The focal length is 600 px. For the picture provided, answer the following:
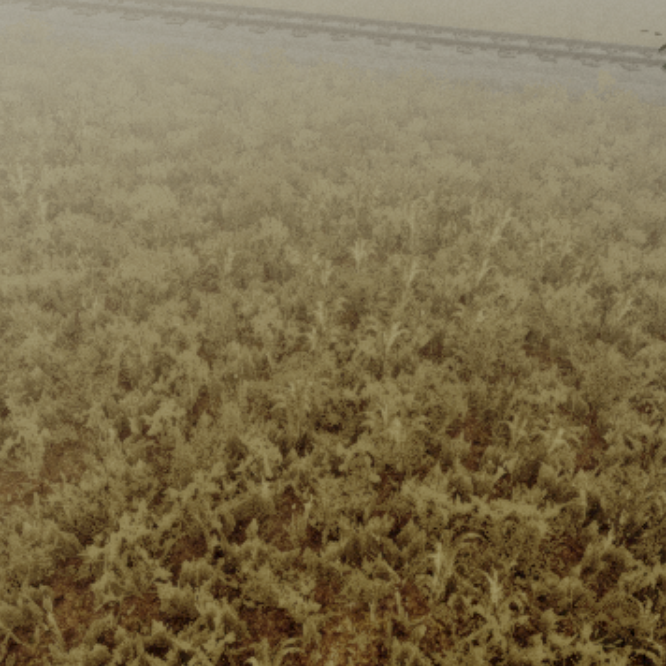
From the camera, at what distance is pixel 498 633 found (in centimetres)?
381

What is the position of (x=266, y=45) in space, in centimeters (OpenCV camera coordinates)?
(-161, -720, 1526)

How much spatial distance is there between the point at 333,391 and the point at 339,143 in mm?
6578

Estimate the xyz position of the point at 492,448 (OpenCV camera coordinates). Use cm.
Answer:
(146, 105, 533)

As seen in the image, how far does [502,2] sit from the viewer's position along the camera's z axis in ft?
76.6

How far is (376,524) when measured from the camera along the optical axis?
14.7 feet

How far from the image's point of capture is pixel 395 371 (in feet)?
20.5

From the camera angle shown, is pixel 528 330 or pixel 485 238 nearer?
pixel 528 330

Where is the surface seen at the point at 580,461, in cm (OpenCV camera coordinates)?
(238, 123, 555)

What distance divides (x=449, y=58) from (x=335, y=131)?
6382 millimetres

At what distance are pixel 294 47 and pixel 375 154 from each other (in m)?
6.42

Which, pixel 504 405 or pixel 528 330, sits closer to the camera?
pixel 504 405

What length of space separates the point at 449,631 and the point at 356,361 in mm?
2558

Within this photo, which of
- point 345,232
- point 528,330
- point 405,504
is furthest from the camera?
point 345,232

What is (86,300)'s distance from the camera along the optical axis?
6.98 m

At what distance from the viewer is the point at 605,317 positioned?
24.2 feet

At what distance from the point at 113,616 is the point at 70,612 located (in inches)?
13.7

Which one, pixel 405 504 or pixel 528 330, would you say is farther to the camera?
pixel 528 330

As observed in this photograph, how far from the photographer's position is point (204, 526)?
4.74 m

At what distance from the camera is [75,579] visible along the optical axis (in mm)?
4202

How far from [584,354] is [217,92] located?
33.8 ft

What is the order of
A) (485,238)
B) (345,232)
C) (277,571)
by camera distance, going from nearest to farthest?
1. (277,571)
2. (485,238)
3. (345,232)

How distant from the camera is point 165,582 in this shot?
4.51 m
